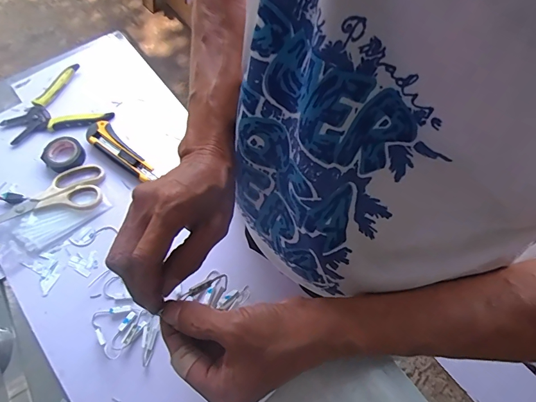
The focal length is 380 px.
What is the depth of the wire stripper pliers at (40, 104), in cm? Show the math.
Edge pixels: (0, 125), (79, 66)
Real size across the line of sight ≈ 16.4 cm
Apparent size = √((79 − 0)² + (125 − 66)²) = 99 px
Distance from the camera = focal length × real size / apparent size = 380 × 16.4 / 99 = 62.9 cm
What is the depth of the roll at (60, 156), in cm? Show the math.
Edge pixels: (42, 160), (82, 146)
Real size across the line of sight ≈ 6.5 cm
Apparent size = √((82 − 42)² + (160 − 146)²) = 42 px
Distance from the camera = focal length × real size / apparent size = 380 × 6.5 / 42 = 58.8 cm
